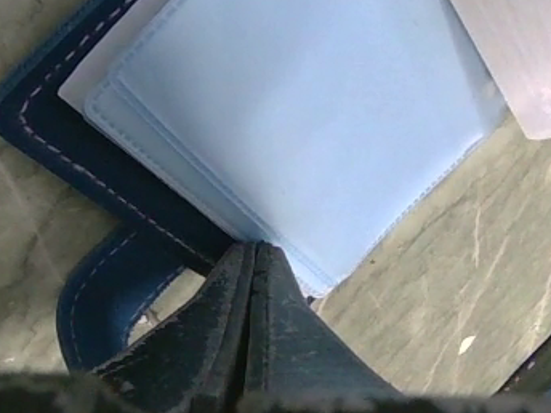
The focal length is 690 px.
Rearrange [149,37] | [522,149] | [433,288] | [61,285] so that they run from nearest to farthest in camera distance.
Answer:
[149,37], [61,285], [522,149], [433,288]

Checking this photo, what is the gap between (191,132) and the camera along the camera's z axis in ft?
0.383

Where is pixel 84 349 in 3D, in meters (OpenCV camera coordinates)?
(-0.037, 0.028, 0.137)

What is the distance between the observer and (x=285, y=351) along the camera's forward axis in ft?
0.289

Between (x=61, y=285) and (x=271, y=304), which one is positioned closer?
(x=271, y=304)

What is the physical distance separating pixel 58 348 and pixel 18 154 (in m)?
0.048

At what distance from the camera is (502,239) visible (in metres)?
0.234

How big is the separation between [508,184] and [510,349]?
12.0cm

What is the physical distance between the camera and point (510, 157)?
0.204 m

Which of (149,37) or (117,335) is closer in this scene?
(149,37)

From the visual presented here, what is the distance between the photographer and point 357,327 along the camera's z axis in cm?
21.0

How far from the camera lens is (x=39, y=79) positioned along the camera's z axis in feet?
0.329

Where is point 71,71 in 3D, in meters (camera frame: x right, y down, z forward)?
(-0.030, -0.020, 0.101)

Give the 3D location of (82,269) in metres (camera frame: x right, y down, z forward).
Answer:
(-0.036, 0.012, 0.130)

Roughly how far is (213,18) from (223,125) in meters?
0.020

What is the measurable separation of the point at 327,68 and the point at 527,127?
0.068 metres

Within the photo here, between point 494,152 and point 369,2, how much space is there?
8.9 cm

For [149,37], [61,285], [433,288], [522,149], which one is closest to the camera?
[149,37]

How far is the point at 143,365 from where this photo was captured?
8.3 cm

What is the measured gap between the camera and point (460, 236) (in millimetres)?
215

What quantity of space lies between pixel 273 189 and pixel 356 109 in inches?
0.90

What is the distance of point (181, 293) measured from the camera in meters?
0.152

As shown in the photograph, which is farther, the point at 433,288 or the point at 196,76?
the point at 433,288
